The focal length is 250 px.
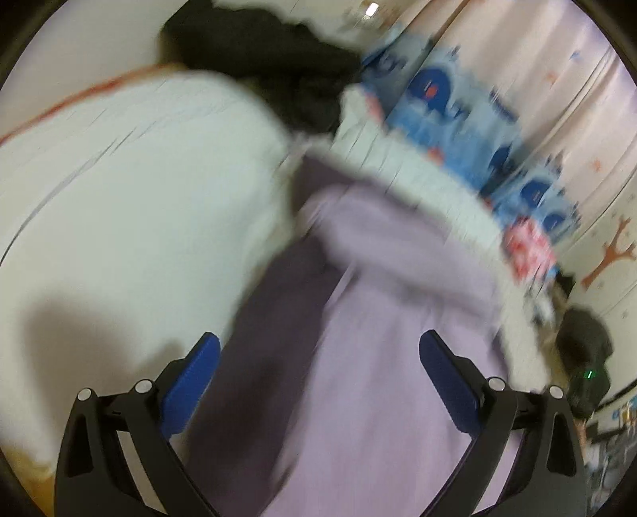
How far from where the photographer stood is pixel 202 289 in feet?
0.59

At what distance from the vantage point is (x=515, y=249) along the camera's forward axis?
83.9 centimetres

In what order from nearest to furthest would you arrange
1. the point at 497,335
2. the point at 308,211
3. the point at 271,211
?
the point at 308,211 → the point at 271,211 → the point at 497,335

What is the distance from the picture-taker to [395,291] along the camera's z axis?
295 millimetres

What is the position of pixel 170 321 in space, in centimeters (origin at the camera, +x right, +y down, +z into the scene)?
(-10.2, 3.8, 14.3)

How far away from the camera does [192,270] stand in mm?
173

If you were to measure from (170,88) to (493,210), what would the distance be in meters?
1.34

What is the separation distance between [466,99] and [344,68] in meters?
0.69

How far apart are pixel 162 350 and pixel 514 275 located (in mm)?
1195

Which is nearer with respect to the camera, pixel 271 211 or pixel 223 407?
pixel 223 407

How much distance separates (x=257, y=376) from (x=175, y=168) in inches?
7.42

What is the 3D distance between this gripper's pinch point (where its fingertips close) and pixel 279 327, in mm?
90

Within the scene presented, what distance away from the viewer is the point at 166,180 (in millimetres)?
161

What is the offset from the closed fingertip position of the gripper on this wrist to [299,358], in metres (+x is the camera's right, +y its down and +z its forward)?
(-0.016, 0.045, 0.071)

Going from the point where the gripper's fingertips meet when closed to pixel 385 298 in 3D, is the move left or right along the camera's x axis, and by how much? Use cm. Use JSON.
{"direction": "right", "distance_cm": 8.1}

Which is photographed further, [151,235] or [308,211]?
[308,211]

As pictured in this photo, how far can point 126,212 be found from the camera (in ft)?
0.40

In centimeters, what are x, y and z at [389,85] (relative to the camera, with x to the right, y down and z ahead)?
(30.8, -78.3, 81.4)

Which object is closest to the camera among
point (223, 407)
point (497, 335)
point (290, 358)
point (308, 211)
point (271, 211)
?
point (223, 407)

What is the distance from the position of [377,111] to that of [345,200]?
2.895ft

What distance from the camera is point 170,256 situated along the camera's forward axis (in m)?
0.15

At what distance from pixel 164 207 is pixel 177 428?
15.4 cm

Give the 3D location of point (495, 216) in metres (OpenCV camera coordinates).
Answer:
(0.898, -0.251, 0.992)

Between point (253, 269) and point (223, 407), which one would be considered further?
point (253, 269)

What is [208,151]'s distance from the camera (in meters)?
0.22

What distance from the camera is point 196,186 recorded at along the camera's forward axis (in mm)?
192

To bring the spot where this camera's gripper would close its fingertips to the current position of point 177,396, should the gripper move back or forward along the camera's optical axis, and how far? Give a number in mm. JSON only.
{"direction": "back", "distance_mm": 67}
